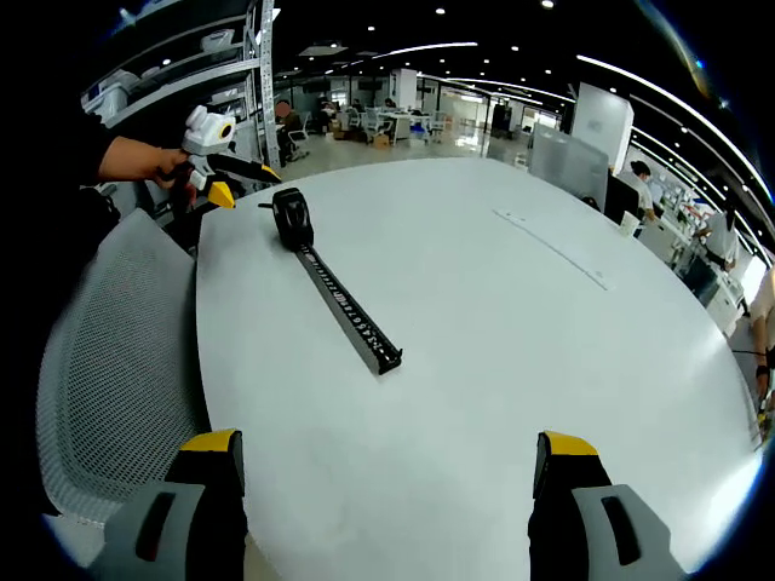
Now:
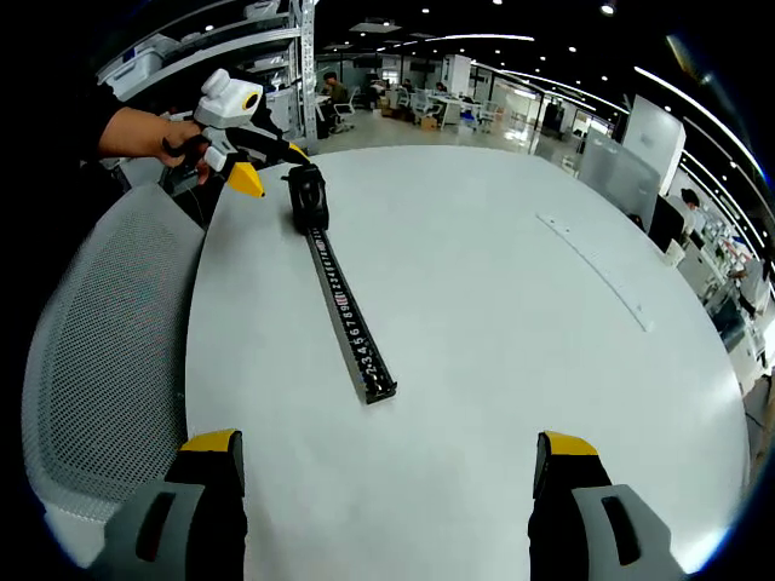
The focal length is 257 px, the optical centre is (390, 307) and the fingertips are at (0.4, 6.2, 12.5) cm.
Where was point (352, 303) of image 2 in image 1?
[350, 299]
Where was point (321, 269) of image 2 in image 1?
[316, 276]
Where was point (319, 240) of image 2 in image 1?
[308, 253]
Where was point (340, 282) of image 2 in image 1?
[336, 284]
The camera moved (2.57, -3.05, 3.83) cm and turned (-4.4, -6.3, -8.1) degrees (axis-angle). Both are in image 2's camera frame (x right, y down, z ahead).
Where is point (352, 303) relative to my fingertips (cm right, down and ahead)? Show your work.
In image 1: (350, 299)
Lens distortion: small
Corrected for the turn = (350, 299) rotated by (4.4, 6.3, 8.1) degrees = (381, 276)
Parallax in x = 381 - 352 = 29 px
Pixels from centre = 381 - 390 = -9 px
Depth = (focal length * move right - pixels from centre * move ahead) / parallax = (257 * 2.57 - (-9) * 3.83) / 29 = (660.49 - (-34.47)) / 29 = 694.96 / 29 = 24.0 cm
Right of the camera = (x - centre x) * depth / focal length = (352 - 390) * 24.0 / 257 = -3.5 cm
Down from the camera = (y - centre y) * depth / focal length = (303 - 307) * 24.0 / 257 = -0.4 cm
Offset = (right, down, depth) - fingertips = (-3.5, -0.4, 24.0) - (0.4, 6.2, 12.5) = (-3.9, -6.6, 11.5) cm
Between the fingers? no
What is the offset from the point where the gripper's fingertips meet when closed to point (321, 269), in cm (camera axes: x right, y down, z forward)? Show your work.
In image 1: (316, 276)
Lens distortion: small
Corrected for the turn = (316, 276) rotated by (4.4, 6.3, 8.1) degrees = (351, 249)
Parallax in x = 351 - 321 = 30 px
Pixels from centre = 351 - 390 = -39 px
Depth = (focal length * move right - pixels from centre * move ahead) / parallax = (257 * 2.57 - (-39) * 3.83) / 30 = (660.49 - (-149.37)) / 30 = 809.86 / 30 = 27.0 cm
Right of the camera ~ -7.5 cm
Down from the camera ~ -4.1 cm
Offset = (right, down, depth) - fingertips = (-7.5, -4.1, 27.0) - (0.4, 6.2, 12.5) = (-7.9, -10.3, 14.5) cm
Between the fingers? no
